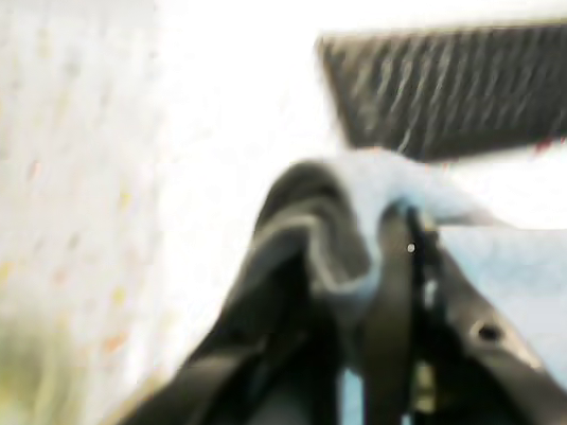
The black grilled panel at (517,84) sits 53 cm from the camera.
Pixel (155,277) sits 42 cm from the camera.
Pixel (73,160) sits 45 cm from the camera.
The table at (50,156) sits 45 cm from the camera.
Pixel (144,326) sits 40 cm from the camera.
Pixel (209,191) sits 45 cm from the camera.
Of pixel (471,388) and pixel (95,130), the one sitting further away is pixel (95,130).
